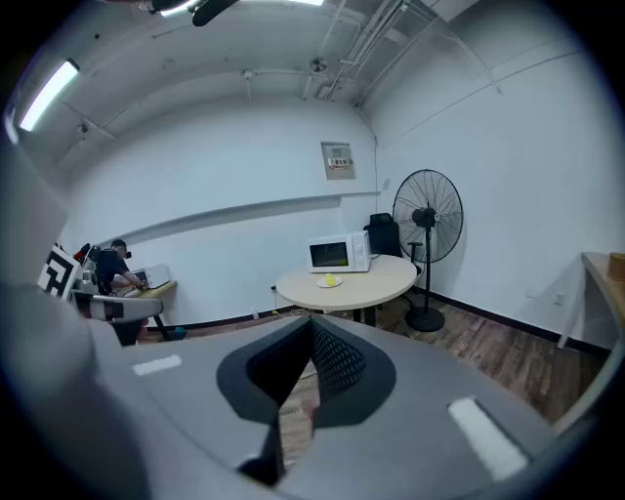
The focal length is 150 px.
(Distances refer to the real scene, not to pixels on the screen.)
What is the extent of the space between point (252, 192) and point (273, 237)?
0.610m

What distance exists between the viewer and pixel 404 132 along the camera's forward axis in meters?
1.410

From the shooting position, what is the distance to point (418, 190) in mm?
1094

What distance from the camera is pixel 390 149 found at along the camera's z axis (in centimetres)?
172.1

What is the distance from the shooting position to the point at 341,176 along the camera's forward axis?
74.61 inches

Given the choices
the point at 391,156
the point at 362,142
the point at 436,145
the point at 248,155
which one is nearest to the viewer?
the point at 436,145

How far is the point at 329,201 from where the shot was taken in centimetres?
200.5

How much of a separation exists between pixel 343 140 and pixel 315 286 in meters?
2.069

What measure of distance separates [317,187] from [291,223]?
565mm

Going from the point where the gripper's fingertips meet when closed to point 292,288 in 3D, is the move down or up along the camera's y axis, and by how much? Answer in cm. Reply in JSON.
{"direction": "down", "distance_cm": 20.8}

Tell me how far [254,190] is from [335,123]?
5.087ft

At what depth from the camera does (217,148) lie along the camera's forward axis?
4.745 ft

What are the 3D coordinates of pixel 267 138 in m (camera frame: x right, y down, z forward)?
(-0.573, -1.365, 1.589)

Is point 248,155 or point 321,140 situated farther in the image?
point 321,140

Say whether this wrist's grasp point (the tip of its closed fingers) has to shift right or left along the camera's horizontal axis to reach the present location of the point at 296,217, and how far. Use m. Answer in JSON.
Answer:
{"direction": "left", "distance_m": 0.202}

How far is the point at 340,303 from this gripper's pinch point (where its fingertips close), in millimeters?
571

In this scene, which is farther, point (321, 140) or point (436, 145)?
point (321, 140)

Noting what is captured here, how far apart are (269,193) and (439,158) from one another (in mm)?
1944

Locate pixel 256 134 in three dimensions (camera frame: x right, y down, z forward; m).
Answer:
(-0.710, -1.417, 1.549)

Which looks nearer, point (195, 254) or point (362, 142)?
point (195, 254)

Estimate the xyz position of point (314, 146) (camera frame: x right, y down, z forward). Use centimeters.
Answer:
(3.5, -131.5, 175.3)

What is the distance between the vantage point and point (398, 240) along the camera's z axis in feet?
6.153

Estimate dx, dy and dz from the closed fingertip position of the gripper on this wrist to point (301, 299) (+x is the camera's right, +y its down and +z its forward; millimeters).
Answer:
(-49, 218, 614)

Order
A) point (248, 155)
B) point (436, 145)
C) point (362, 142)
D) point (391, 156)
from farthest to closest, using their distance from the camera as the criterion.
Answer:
point (362, 142) → point (391, 156) → point (248, 155) → point (436, 145)

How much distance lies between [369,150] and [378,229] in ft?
4.023

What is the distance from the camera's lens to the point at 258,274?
1.831m

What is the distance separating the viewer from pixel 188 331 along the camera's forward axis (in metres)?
1.543
